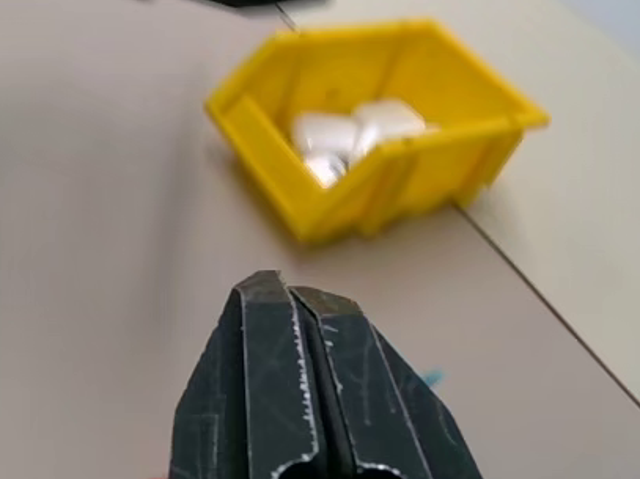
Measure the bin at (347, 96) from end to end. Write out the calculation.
Actual span ~ 14.2 cm
Edge pixels: (287, 31), (447, 204)
Span in the image = sqrt((447 - 287)**2 + (204 - 31)**2) = 236 px
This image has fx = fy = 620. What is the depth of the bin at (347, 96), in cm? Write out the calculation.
Distance = focal length * actual span / span in the image = 620 * 14.2 / 236 = 37.3 cm
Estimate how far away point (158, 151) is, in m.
0.397
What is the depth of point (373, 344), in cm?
7.2
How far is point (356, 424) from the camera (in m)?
0.062
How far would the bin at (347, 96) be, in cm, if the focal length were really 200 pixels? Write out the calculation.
Distance = focal length * actual span / span in the image = 200 * 14.2 / 236 = 12.0 cm
